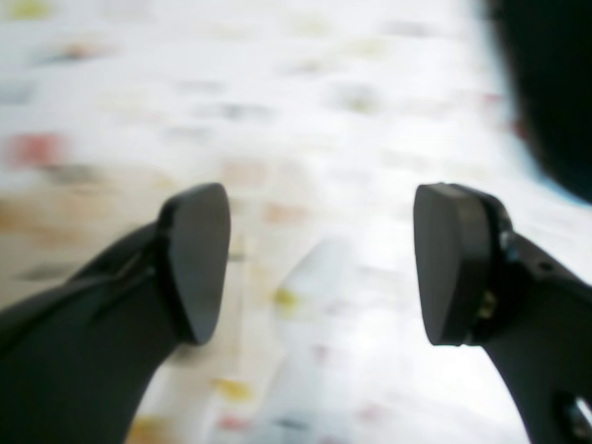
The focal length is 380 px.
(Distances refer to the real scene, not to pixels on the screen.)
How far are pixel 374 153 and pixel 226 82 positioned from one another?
65 millimetres

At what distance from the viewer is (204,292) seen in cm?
9.7

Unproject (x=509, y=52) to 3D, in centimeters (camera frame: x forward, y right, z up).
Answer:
(17.3, 10.1, 8.0)

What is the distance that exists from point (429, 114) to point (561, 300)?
11.7cm

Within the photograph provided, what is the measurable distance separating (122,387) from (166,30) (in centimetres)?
12.8

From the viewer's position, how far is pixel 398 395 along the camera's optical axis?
14.1 cm

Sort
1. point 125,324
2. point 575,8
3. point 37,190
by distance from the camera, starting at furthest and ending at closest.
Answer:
point 575,8 → point 37,190 → point 125,324

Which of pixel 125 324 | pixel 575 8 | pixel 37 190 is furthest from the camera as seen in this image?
pixel 575 8

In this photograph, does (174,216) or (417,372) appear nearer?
(174,216)

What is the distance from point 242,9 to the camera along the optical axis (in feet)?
0.511

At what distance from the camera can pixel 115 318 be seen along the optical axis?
73 millimetres

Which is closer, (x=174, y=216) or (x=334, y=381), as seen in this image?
(x=174, y=216)

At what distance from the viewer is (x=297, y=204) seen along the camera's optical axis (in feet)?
0.486

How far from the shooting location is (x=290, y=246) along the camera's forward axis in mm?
145

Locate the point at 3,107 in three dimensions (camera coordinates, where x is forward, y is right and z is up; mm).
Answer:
(136, -97, 38)

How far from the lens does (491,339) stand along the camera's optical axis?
8.1 centimetres

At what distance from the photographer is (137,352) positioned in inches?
3.13

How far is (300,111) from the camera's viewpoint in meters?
0.154

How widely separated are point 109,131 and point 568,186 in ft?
0.629

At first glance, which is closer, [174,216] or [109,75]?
[174,216]

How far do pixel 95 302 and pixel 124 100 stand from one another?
98mm

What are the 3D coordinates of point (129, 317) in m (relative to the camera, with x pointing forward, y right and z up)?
(0.076, -0.032, -0.019)

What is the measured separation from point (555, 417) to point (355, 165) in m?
0.110
